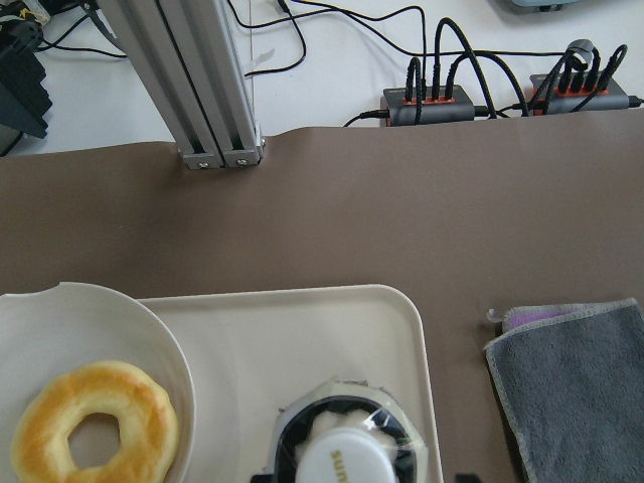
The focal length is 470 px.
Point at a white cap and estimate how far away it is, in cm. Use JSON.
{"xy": [345, 455], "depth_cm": 16.1}
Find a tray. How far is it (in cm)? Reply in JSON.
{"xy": [258, 347], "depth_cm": 35.4}
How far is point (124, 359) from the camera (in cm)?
34.4
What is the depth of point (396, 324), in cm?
35.8
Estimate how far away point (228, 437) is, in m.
0.334
